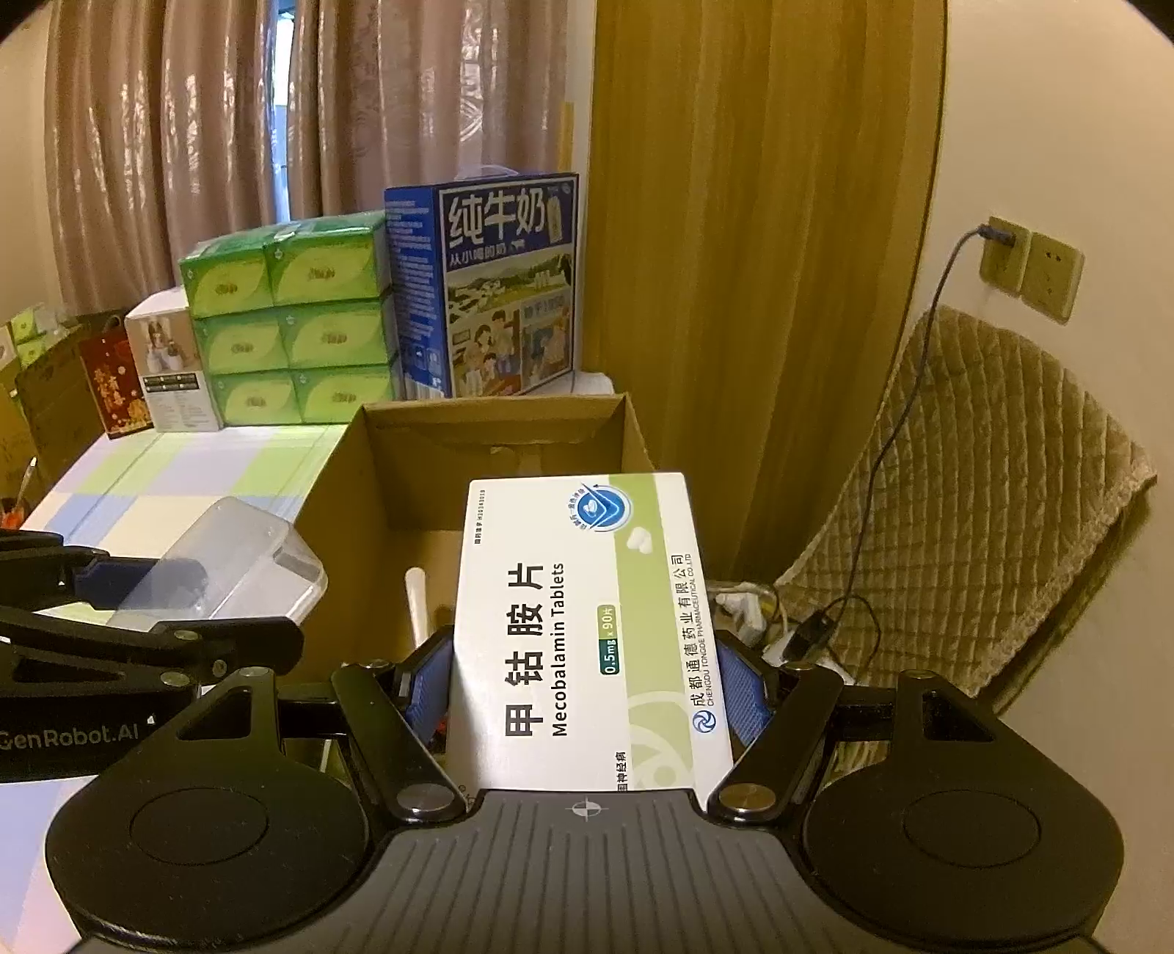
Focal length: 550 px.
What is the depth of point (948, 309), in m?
0.555
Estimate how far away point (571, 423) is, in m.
0.406
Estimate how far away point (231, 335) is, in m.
0.520
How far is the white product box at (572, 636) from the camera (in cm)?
13.0
